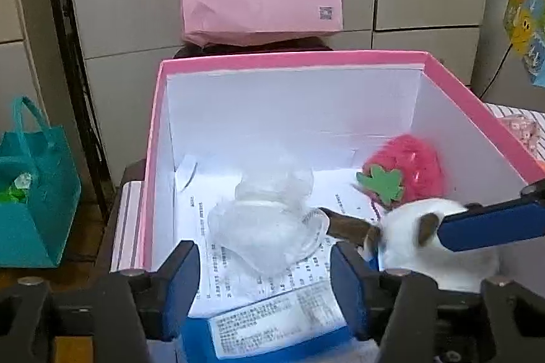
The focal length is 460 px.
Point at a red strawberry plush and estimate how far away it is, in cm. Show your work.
Position in the image: (404, 170)
Endpoints: (356, 182), (440, 160)
Size in pixels = sqrt((440 - 356)**2 + (182 - 160)**2) = 87 px
Physical size ~ 6.7 cm
Depth = focal length * physical size / size in pixels = 460 * 6.7 / 87 = 35.4 cm
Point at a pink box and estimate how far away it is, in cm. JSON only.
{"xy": [286, 63], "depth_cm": 32.5}
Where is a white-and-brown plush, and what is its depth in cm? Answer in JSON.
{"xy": [416, 229], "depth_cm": 23.7}
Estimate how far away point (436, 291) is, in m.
0.096
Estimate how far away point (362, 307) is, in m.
0.106
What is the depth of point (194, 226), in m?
0.329
